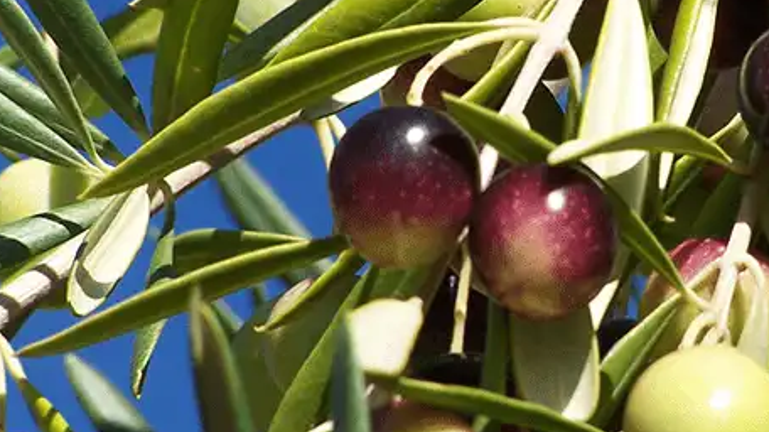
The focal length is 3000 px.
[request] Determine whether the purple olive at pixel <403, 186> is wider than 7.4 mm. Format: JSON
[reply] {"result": true}
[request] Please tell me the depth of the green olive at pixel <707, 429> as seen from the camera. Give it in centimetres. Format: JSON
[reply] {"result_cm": 31.1}
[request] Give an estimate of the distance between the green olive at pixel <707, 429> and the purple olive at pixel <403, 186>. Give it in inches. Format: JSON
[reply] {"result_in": 1.6}
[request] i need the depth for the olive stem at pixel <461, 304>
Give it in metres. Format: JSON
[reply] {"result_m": 0.329}
